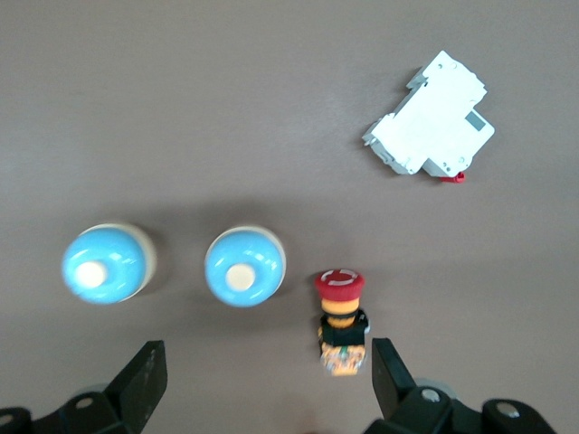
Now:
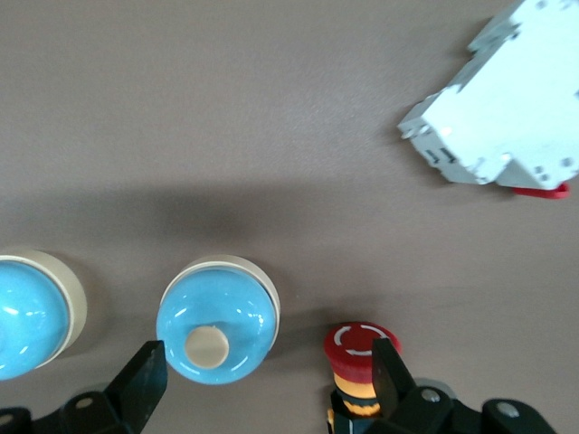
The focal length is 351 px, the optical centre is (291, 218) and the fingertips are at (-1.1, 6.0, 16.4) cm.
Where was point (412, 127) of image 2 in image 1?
[369, 138]
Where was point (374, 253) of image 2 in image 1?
[348, 222]
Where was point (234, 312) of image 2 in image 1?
[257, 258]
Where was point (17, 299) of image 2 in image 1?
[119, 251]
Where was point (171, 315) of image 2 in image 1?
[217, 258]
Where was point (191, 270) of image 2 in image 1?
[229, 232]
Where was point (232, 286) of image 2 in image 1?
[255, 241]
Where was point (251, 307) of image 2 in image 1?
[267, 255]
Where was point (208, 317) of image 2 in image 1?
[240, 259]
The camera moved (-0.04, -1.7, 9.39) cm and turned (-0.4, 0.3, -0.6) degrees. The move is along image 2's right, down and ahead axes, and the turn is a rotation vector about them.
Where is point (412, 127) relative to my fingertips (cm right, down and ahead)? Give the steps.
Same point in image 1: (369, 138)
Lens distortion: small
Corrected for the turn = (369, 138) rotated by (0.4, -0.3, 0.6) degrees = (368, 136)
Parallax in x = 368 − 412 = -44 px
Pixels from centre = 368 − 291 = 77 px
Depth = (focal length × move right − pixels from centre × move ahead) ÷ parallax = (351 × (-0.04) − 77 × 9.39) ÷ (-44) = (-14.04 − 723.03) ÷ (-44) = -737.07 ÷ (-44) = 16.8 cm
Right of the camera = (x − centre x) × depth ÷ focal length = (412 − 291) × 16.8 ÷ 351 = 5.8 cm
Down from the camera = (y − centre y) × depth ÷ focal length = (127 − 218) × 16.8 ÷ 351 = -4.4 cm
Offset = (right, down, depth) − fingertips = (5.8, -4.4, 16.8) − (-1.1, 6.0, 16.4) = (6.9, -10.4, 0.4) cm
Between the fingers? no
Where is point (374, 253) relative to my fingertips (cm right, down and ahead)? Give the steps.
Same point in image 1: (348, 222)
Lens distortion: small
Corrected for the turn = (348, 222) rotated by (0.4, -0.3, 0.6) degrees = (346, 220)
Parallax in y = 220 − 253 = -33 px
Pixels from centre = 220 − 218 = 2 px
Depth = (focal length × move down − pixels from centre × move ahead) ÷ parallax = (351 × (-1.7) − 2 × 9.39) ÷ (-33) = (-596.7 − 18.78) ÷ (-33) = -615.48 ÷ (-33) = 18.7 cm
Right of the camera = (x − centre x) × depth ÷ focal length = (374 − 291) × 18.7 ÷ 351 = 4.4 cm
Down from the camera = (y − centre y) × depth ÷ focal length = (253 − 218) × 18.7 ÷ 351 = 1.9 cm
Offset = (right, down, depth) − fingertips = (4.4, 1.9, 18.7) − (-1.1, 6.0, 16.4) = (5.5, -4.1, 2.3) cm
Between the fingers? no
